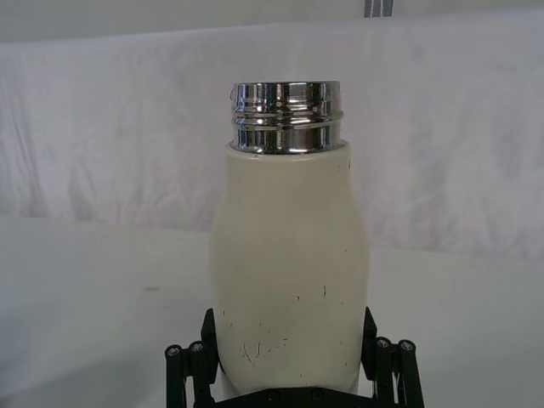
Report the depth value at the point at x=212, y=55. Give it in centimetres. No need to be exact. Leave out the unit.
50
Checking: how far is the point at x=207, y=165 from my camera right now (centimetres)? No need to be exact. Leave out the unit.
57
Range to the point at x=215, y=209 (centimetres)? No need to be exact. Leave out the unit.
59
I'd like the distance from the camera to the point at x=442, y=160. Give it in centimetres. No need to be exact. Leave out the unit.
48
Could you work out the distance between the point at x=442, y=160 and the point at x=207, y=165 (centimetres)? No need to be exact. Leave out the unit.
37
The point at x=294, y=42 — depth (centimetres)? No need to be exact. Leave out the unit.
47
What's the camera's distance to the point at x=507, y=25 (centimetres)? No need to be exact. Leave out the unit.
42
